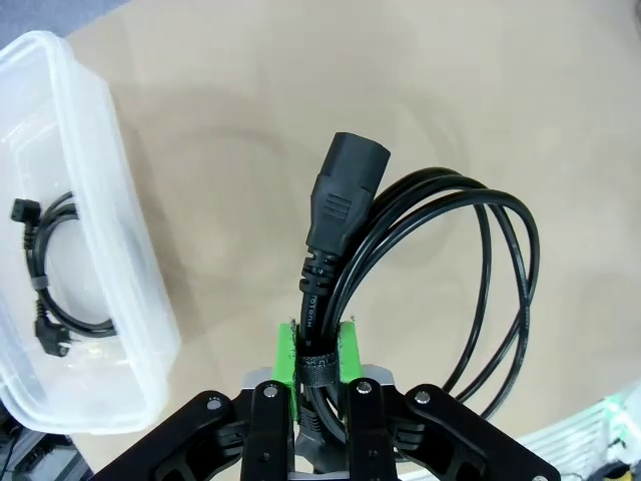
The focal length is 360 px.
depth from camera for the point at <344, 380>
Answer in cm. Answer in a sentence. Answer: The z-distance from the camera to the point at <344, 380> is 11.3 cm.
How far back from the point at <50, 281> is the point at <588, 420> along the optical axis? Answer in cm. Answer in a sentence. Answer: The offset in depth of the point at <588, 420> relative to the point at <50, 281> is 21.1 cm.
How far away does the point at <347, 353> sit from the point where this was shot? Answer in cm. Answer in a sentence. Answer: From the lens, the point at <347, 353> is about 12.6 cm away.
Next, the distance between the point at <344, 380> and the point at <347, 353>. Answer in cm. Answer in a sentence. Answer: The point at <344, 380> and the point at <347, 353> are 1.5 cm apart.
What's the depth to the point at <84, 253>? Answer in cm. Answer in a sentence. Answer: Measured from the camera, the point at <84, 253> is 31.7 cm away.
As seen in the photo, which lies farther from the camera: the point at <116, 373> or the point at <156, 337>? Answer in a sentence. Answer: Depth comparison of the point at <116, 373> and the point at <156, 337>: the farther is the point at <116, 373>.
